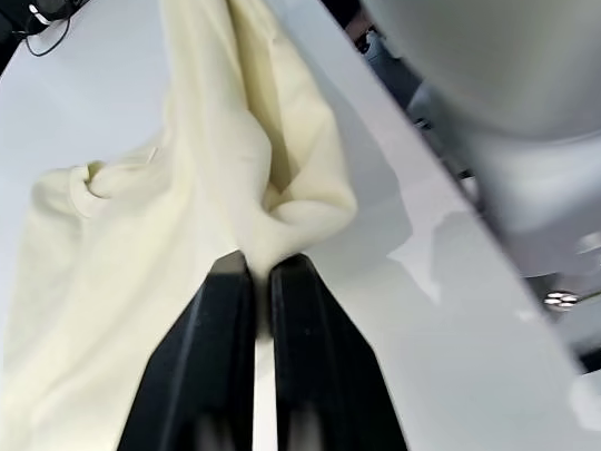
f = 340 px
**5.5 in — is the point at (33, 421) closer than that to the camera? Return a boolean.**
False

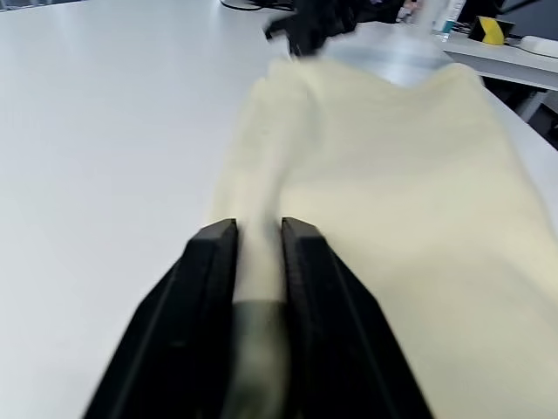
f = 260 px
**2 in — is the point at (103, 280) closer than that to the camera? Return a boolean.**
False

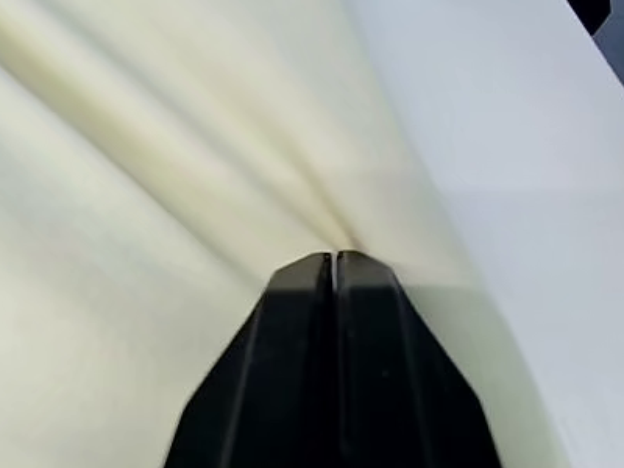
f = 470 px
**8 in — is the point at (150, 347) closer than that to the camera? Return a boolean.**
True

